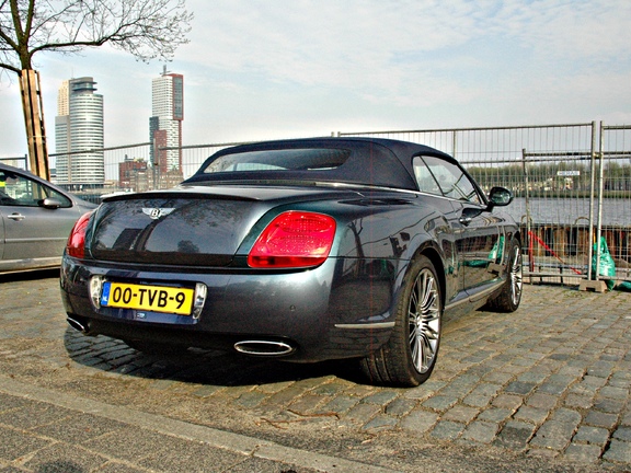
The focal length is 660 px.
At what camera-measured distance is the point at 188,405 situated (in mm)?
3460

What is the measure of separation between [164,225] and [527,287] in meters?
6.48

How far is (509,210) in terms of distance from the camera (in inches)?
374

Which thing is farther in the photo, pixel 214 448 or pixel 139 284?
pixel 139 284

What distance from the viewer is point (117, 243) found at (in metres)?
3.55

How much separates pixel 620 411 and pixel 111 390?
272 centimetres

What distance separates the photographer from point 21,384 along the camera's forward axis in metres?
3.74

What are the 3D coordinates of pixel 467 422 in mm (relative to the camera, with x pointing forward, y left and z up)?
(3194, -731, -895)

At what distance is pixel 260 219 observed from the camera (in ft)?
10.6

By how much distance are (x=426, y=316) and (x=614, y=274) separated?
5.53m

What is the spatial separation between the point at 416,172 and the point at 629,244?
5.21m

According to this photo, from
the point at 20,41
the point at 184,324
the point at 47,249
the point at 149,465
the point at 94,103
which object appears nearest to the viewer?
the point at 149,465

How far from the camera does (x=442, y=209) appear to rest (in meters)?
4.41

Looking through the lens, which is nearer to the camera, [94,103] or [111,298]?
[111,298]

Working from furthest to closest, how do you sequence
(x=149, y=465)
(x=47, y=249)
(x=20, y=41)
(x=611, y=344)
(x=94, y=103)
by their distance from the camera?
1. (x=94, y=103)
2. (x=20, y=41)
3. (x=47, y=249)
4. (x=611, y=344)
5. (x=149, y=465)

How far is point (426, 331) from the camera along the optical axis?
3.92 m

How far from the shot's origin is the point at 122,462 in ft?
8.73

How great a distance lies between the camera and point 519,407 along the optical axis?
11.2 ft

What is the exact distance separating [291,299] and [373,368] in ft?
2.70

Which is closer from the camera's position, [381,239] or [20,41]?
[381,239]

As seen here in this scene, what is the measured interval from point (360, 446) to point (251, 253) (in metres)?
1.01

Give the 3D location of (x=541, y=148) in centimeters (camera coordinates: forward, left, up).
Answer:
(919, -314, 122)

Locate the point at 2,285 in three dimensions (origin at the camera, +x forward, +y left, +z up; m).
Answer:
(8.09, 3.79, -0.59)
